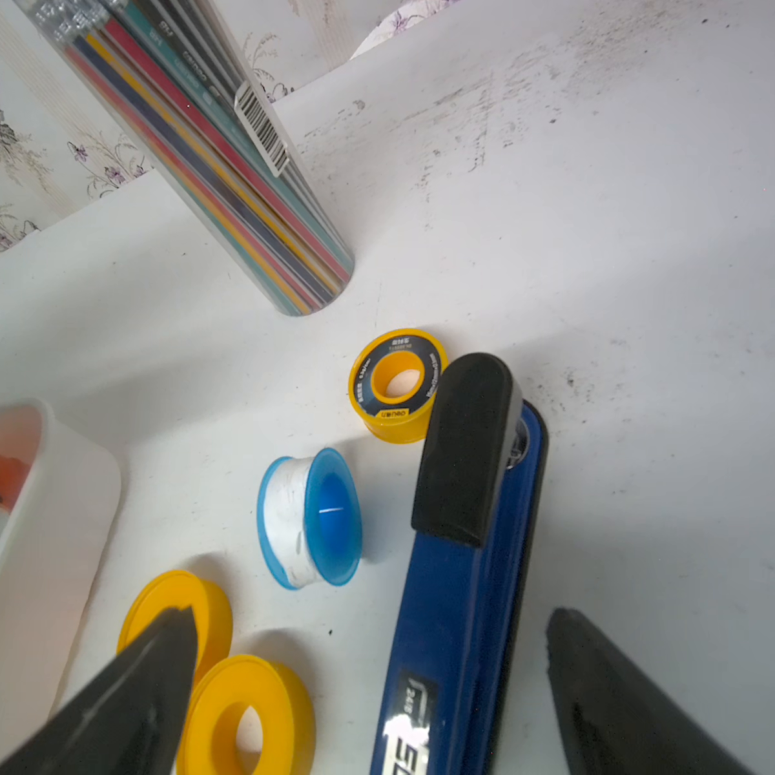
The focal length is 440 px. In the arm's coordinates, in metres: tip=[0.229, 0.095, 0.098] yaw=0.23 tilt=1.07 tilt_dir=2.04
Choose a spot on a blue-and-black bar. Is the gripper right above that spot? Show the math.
Blue-and-black bar: pixel (462, 571)
Spot straight below the gripper: (429, 647)
Gap right in the image ~ 0.014 m
Gap up in the image ~ 0.019 m
Image right, in the arm's axes = (cos(yaw), sin(yaw)) = (cos(0.23), sin(0.23)) = (0.974, 0.228)
Image up, in the arm's axes = (-sin(yaw), cos(yaw)) = (-0.228, 0.974)
Move = gap right * image right + gap up * image up = 0.014 * (0.974, 0.228) + 0.019 * (-0.228, 0.974) = (0.009, 0.022) m
Target = tip + move = (0.229, 0.095) + (0.009, 0.022) = (0.238, 0.117) m
Distance to move = sqrt(0.009**2 + 0.022**2) = 0.024 m
Lined up (within 0.02 m)? 0.024 >= 0.02, so no
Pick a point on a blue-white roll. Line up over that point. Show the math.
Blue-white roll: pixel (307, 516)
Spot straight below the gripper: (429, 647)
Gap right in the image ~ -0.044 m
Gap up in the image ~ 0.042 m
Image right, in the arm's axes = (cos(yaw), sin(yaw)) = (cos(0.23), sin(0.23)) = (0.974, 0.228)
Image up, in the arm's axes = (-sin(yaw), cos(yaw)) = (-0.228, 0.974)
Move = gap right * image right + gap up * image up = -0.044 * (0.974, 0.228) + 0.042 * (-0.228, 0.974) = (-0.052, 0.031) m
Target = tip + move = (0.229, 0.095) + (-0.052, 0.031) = (0.177, 0.126) m
Distance to move = sqrt((-0.052)**2 + 0.031**2) = 0.061 m
Already lined up (within 0.02 m)? 0.061 >= 0.02, so no
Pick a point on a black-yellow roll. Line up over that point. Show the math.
Black-yellow roll: pixel (398, 385)
Spot straight below the gripper: (429, 647)
Gap right in the image ~ -0.016 m
Gap up in the image ~ 0.112 m
Image right, in the arm's axes = (cos(yaw), sin(yaw)) = (cos(0.23), sin(0.23)) = (0.974, 0.228)
Image up, in the arm's axes = (-sin(yaw), cos(yaw)) = (-0.228, 0.974)
Move = gap right * image right + gap up * image up = -0.016 * (0.974, 0.228) + 0.112 * (-0.228, 0.974) = (-0.041, 0.105) m
Target = tip + move = (0.229, 0.095) + (-0.041, 0.105) = (0.188, 0.200) m
Distance to move = sqrt((-0.041)**2 + 0.105**2) = 0.113 m
Already lined up (within 0.02 m)? 0.113 >= 0.02, so no
